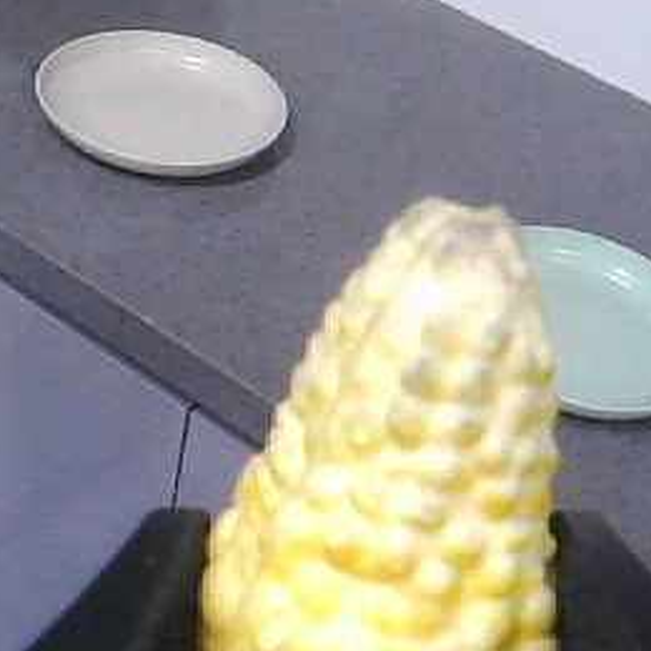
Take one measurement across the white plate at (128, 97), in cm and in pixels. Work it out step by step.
Real size ≈ 19.5 cm
Endpoints: (35, 82), (284, 124)
Apparent size = sqrt((284 - 35)^2 + (124 - 82)^2) = 253 px
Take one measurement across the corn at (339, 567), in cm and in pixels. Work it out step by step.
Real size ≈ 3.0 cm
Endpoints: (209, 565), (549, 572)
Apparent size = sqrt((549 - 209)^2 + (572 - 565)^2) = 340 px
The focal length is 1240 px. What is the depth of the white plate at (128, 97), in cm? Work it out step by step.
Depth = focal length * real size / apparent size = 1240 * 19.5 / 253 = 95.6 cm
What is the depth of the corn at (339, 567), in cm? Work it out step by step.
Depth = focal length * real size / apparent size = 1240 * 3.0 / 340 = 10.9 cm
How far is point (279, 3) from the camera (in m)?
1.204
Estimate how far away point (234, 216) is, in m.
0.928
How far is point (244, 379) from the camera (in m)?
0.800
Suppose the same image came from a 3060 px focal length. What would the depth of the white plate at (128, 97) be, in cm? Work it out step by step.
Depth = focal length * real size / apparent size = 3060 * 19.5 / 253 = 235.8 cm
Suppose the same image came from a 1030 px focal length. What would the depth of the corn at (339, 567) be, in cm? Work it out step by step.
Depth = focal length * real size / apparent size = 1030 * 3.0 / 340 = 9.1 cm
